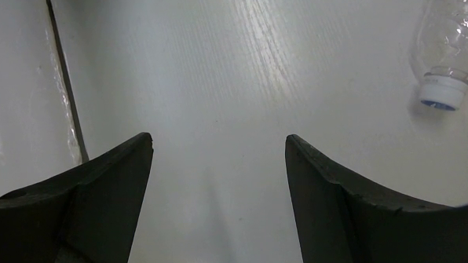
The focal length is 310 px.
sideways offset of the white cap at (443, 92) from fingertips (millimetres):
174 right
range to the white cap at (443, 92) (millimetres):
240
